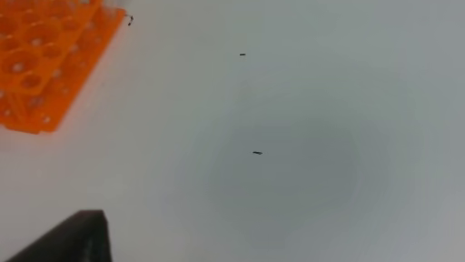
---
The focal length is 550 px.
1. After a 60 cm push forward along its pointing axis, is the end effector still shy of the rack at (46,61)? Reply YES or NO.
NO
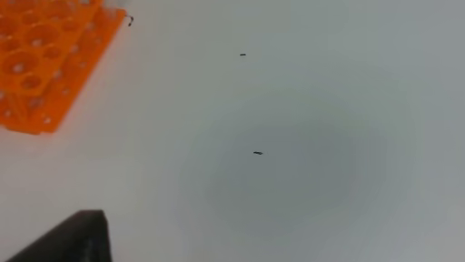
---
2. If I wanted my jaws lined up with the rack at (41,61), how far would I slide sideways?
Left: 19.5 cm
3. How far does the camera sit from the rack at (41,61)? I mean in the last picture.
45.0 cm
